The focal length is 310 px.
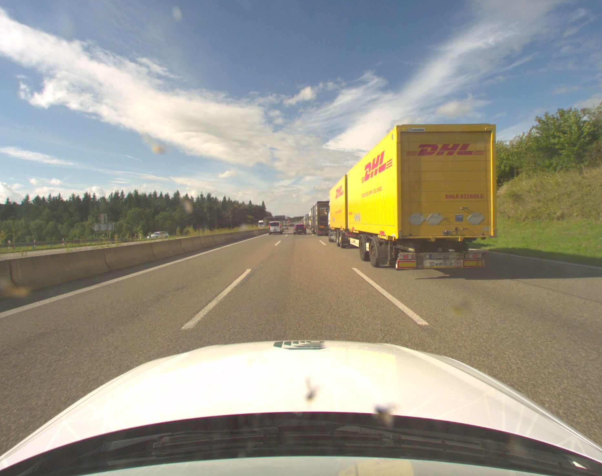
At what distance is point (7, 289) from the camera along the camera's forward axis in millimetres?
6991

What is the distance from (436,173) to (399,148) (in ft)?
3.82

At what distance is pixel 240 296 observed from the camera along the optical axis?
6.71 meters

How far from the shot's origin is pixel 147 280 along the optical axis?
28.6 feet

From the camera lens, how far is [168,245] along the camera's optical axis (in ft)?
52.5

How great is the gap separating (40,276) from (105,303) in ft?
11.2

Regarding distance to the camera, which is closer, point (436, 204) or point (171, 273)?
point (436, 204)

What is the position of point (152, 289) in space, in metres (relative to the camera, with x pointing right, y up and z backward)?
(-3.51, -1.20, -7.41)

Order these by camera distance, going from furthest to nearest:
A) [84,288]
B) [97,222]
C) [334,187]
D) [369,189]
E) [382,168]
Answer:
[97,222], [334,187], [369,189], [382,168], [84,288]

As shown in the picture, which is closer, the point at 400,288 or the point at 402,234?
the point at 400,288

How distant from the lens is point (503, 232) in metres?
21.8

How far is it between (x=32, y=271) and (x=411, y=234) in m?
9.68

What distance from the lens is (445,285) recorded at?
305 inches

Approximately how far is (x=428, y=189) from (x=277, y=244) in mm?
15828

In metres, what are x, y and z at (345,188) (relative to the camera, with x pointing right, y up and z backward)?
(2.39, 2.61, -16.56)

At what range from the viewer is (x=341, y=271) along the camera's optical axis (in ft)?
32.4

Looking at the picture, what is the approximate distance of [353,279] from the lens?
8442 mm

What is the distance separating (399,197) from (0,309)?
8747 mm

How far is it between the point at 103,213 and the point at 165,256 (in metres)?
35.0

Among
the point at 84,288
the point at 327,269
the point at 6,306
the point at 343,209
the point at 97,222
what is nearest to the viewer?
the point at 6,306

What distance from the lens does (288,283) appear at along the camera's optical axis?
790cm

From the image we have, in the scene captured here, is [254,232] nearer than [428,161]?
No

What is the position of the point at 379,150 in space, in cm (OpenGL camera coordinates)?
(242, 265, -947)
